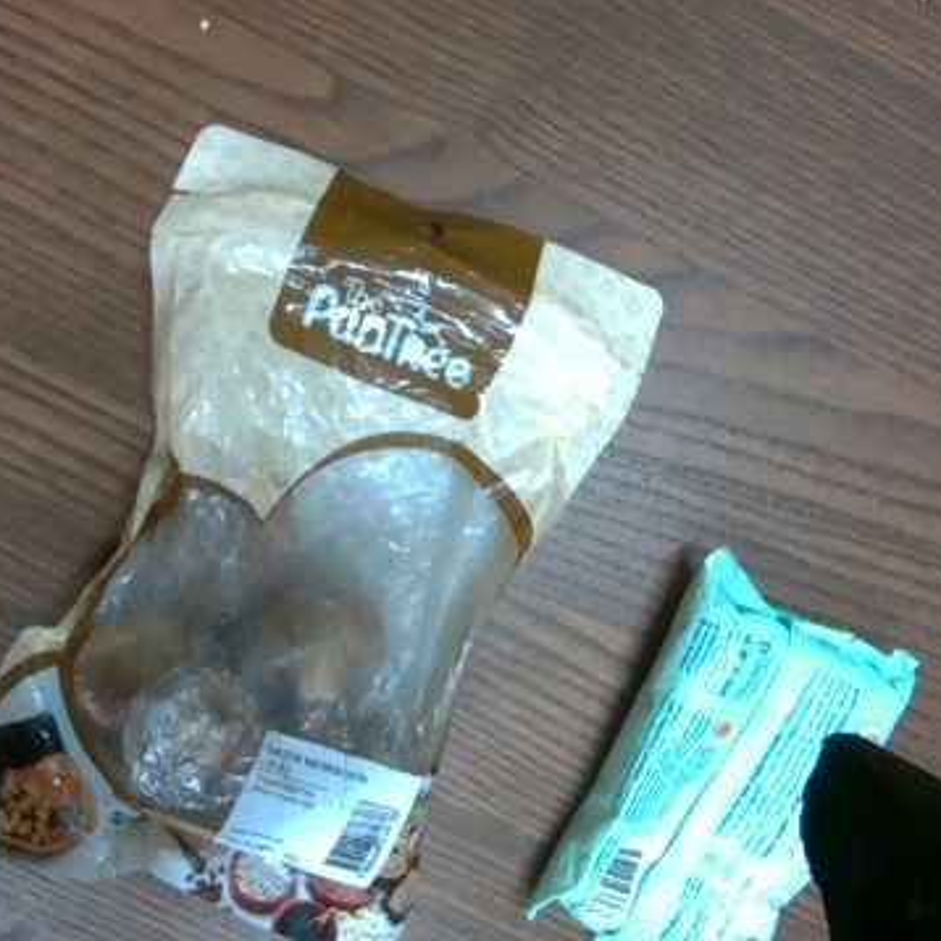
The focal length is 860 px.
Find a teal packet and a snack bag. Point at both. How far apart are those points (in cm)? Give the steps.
Teal packet: at (679, 866), depth ≈ 26.3 cm
Snack bag: at (403, 350), depth ≈ 25.3 cm
Difference in the image plane ≈ 17.9 cm
Depth difference = 26.3 − 25.3 = 1.0 cm
Total distance = √(difference in the image plane² + depth difference²) = √(17.9² + 1.0²) = 17.9 cm
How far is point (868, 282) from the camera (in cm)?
28.5
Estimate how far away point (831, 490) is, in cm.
28.5
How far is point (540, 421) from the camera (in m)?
0.264
